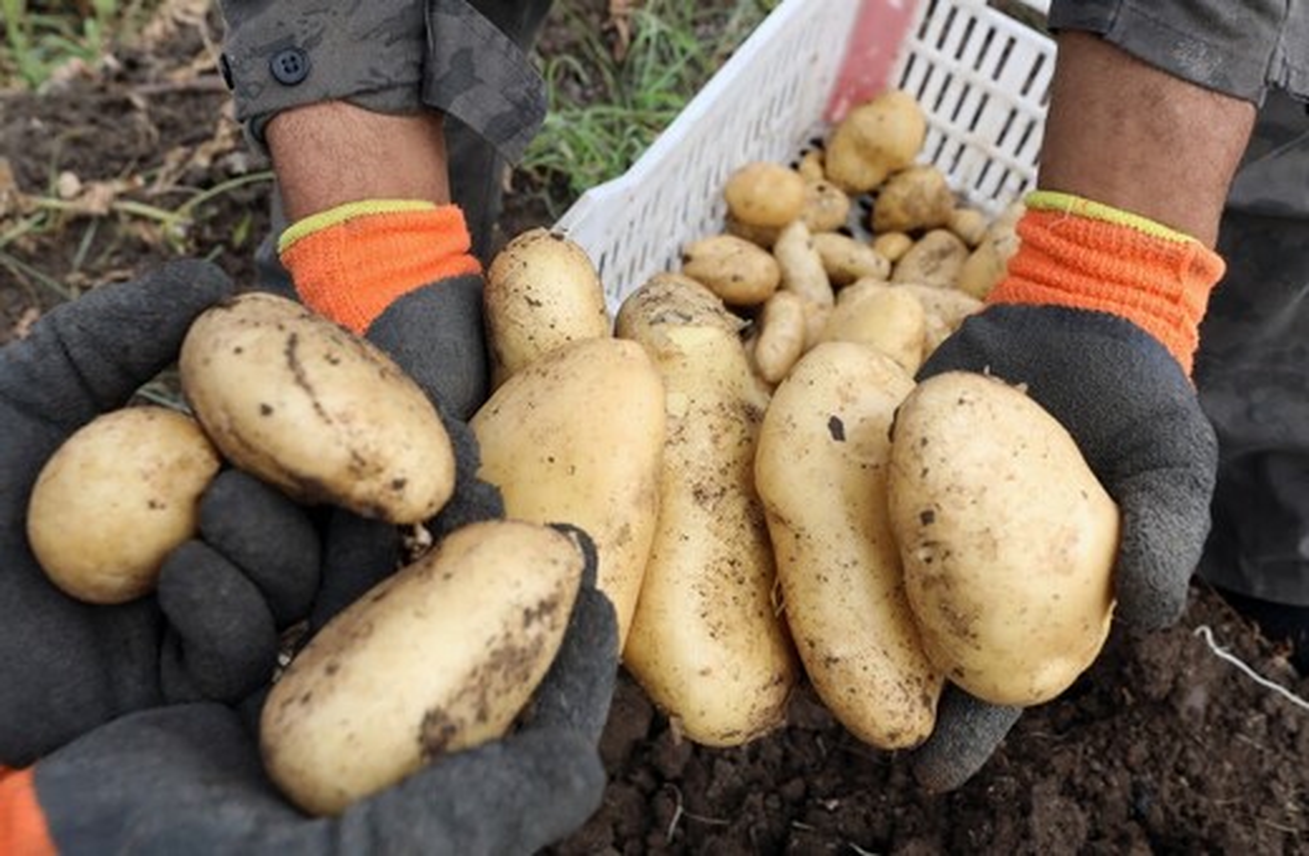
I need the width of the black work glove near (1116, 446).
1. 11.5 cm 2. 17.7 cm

1. 11.5 cm

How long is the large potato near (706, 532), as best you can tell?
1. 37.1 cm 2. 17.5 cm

2. 17.5 cm

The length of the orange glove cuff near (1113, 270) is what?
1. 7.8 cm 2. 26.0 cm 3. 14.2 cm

1. 7.8 cm

